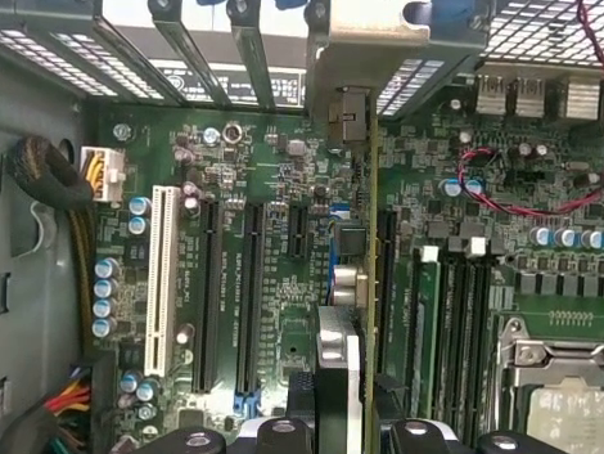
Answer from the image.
Of point (479, 336) and point (4, 389), the camera is closer to point (4, 389).
Weighing the motherboard at (229, 185) against point (577, 57) for camera distance, the nearer is point (577, 57).
From the viewpoint of this photo, point (503, 192) is 24 centimeters away.
distance from point (479, 336) to point (503, 192) is roughly 7 centimeters
